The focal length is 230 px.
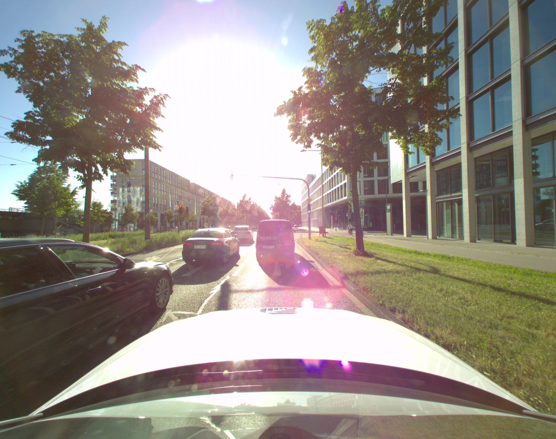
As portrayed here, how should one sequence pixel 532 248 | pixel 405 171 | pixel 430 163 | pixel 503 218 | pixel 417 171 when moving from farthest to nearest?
pixel 405 171
pixel 417 171
pixel 430 163
pixel 503 218
pixel 532 248

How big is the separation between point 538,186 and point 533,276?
44.1 feet

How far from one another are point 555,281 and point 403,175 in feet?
73.6

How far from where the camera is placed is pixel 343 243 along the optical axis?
15.6m

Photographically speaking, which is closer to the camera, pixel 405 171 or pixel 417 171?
pixel 417 171

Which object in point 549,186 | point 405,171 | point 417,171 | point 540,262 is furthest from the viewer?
point 405,171

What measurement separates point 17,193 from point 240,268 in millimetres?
39151

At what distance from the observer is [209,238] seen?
8.36 meters

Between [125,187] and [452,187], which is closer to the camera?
[452,187]

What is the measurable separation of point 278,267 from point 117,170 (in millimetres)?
10628

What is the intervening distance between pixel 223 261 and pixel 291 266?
267cm

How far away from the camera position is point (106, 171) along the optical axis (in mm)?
11726

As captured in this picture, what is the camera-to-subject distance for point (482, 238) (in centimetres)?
2081

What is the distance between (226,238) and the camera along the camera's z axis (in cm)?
933

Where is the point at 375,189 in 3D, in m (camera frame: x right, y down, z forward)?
(19.25, -5.75, 44.83)

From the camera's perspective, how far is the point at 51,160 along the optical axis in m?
8.54

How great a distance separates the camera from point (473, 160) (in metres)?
19.8

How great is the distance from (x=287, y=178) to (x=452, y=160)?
14.2 m

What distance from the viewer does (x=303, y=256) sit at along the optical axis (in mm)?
10944

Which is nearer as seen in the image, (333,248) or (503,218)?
(333,248)

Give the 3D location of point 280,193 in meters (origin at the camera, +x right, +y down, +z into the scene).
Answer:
(0.72, -7.47, 65.51)

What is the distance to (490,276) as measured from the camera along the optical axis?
5901 mm

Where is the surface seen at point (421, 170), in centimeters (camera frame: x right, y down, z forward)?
(1447, -486, 2293)
